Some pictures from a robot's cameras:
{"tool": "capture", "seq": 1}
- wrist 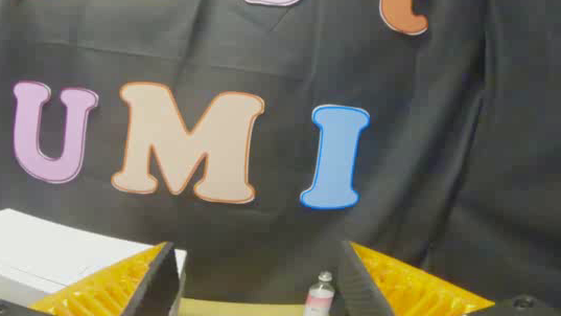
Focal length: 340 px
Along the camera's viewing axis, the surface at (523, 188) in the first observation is 27.9in out.
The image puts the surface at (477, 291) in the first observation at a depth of 30.2in.
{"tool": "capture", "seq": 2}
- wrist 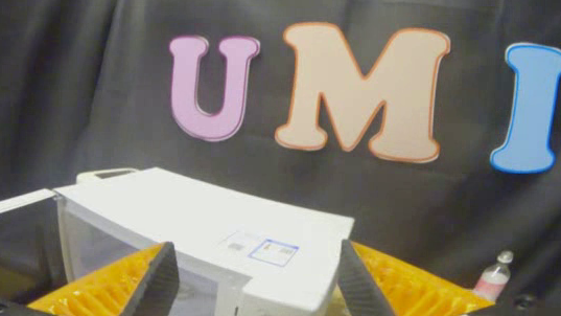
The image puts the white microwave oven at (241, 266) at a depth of 14.2in.
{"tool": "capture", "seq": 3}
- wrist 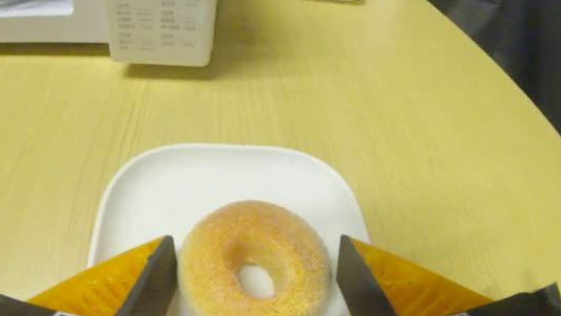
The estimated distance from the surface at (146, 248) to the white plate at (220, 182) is 2.8in.
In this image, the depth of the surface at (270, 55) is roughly 11.9in.
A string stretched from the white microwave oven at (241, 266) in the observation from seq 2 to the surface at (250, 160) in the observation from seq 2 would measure 19.4in.
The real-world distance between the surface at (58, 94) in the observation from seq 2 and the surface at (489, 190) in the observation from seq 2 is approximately 50.4in.
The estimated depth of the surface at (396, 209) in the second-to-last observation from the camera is 28.3in.
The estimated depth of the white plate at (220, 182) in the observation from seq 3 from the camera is 7.8in.
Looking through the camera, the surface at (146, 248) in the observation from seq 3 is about 5.4in away.
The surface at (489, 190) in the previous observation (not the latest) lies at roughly 25.2in from the camera.
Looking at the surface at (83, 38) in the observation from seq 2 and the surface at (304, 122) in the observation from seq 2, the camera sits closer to the surface at (304, 122) in the observation from seq 2.
